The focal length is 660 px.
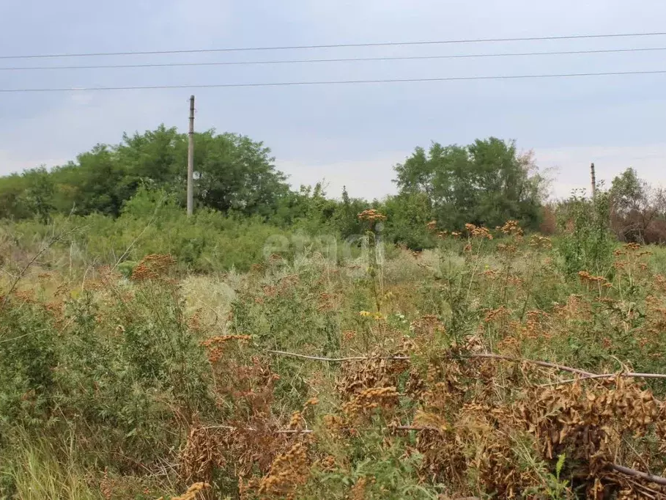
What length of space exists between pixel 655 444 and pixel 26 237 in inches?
704

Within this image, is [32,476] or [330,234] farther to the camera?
[330,234]

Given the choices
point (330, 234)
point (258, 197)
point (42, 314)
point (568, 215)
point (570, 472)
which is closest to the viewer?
point (570, 472)

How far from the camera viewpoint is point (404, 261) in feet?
40.3

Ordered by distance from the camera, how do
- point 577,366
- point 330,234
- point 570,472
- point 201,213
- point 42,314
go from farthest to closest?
point 201,213 > point 330,234 > point 42,314 > point 577,366 > point 570,472

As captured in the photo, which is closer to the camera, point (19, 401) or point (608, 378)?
point (608, 378)

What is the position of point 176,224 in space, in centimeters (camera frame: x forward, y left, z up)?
(1860, 443, 72)

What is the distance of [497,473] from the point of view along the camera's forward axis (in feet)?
7.23

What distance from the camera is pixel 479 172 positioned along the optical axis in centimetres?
4579

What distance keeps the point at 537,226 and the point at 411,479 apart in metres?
45.4

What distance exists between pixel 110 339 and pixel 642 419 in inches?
120

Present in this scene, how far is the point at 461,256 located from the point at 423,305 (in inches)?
21.4

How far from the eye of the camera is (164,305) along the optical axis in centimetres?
393

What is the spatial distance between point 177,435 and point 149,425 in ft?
0.74

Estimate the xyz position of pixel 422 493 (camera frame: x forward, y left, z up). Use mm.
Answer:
(2248, -305, -829)

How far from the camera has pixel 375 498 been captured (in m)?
2.12

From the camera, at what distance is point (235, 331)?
4207 mm

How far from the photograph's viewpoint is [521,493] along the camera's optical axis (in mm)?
2203

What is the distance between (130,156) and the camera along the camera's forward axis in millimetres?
33842

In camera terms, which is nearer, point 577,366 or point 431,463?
point 431,463

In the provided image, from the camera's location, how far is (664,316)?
12.9 ft

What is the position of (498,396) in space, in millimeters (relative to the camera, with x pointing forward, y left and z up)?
(2818, -707, -628)

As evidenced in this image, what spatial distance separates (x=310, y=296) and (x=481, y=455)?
295 centimetres
